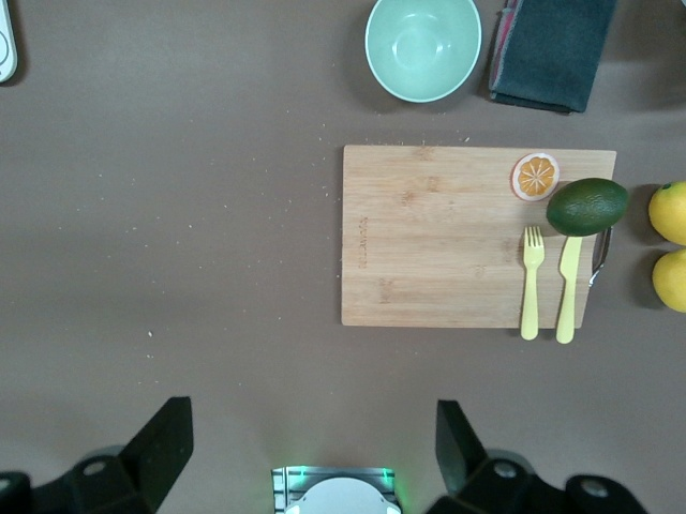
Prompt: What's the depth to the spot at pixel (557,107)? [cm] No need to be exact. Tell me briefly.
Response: The range from the camera to the spot at pixel (557,107) is 48cm.

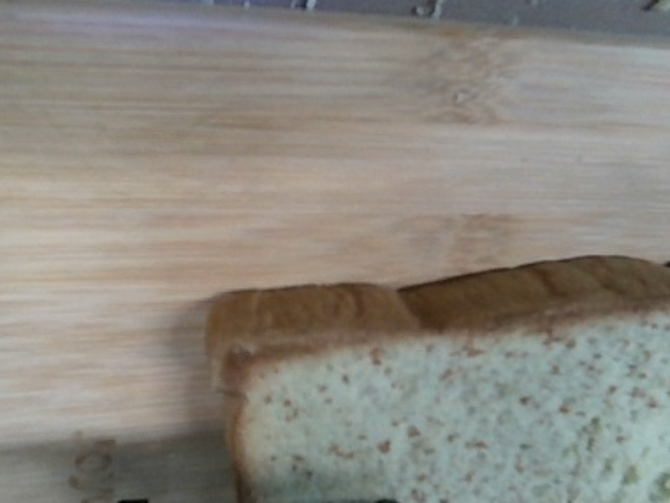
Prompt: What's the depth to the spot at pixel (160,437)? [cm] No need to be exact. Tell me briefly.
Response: The range from the camera to the spot at pixel (160,437) is 15cm.

